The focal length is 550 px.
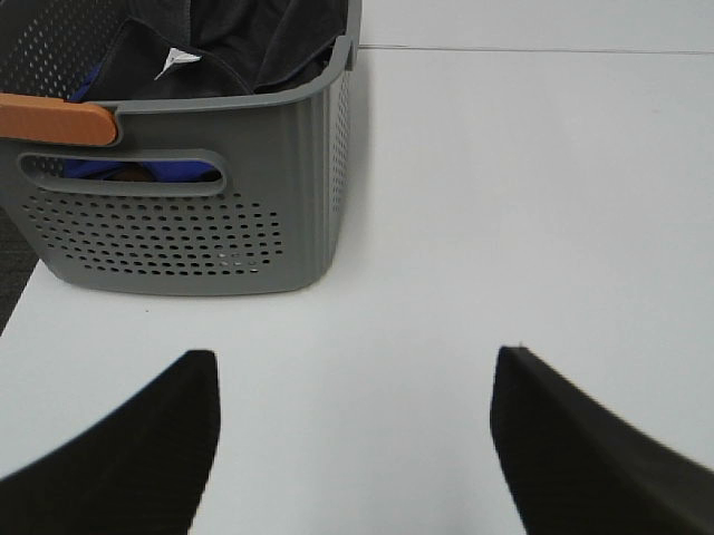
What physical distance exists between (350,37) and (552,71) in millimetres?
414

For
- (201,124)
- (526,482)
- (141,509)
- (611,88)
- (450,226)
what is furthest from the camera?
(611,88)

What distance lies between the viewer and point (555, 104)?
62.8cm

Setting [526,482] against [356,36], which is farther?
[356,36]

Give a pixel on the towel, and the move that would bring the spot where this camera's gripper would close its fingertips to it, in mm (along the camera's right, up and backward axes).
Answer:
(240,38), offset (-113, 235, -428)

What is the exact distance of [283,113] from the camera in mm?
304

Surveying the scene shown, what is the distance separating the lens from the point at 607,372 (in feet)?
1.319

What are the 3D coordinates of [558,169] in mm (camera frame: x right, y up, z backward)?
(203, 73, -552)

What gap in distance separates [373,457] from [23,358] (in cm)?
26.4

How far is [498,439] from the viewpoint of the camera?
11.7cm

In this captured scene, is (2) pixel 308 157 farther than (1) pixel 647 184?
No

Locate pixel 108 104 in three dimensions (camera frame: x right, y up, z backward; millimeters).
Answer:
(-128, 73, -289)

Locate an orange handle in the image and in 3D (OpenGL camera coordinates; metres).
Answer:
(56, 117), at (-0.155, 0.065, -0.289)

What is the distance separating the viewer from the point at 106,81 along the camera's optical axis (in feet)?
1.486

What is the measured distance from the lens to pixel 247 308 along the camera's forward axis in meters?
0.438

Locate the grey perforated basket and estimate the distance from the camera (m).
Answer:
(202, 223), 0.368 m

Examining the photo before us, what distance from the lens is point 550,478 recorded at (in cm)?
9.3

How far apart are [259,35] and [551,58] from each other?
36.8cm

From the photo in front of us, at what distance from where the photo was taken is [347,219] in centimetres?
50.5

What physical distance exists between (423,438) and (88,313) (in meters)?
0.272
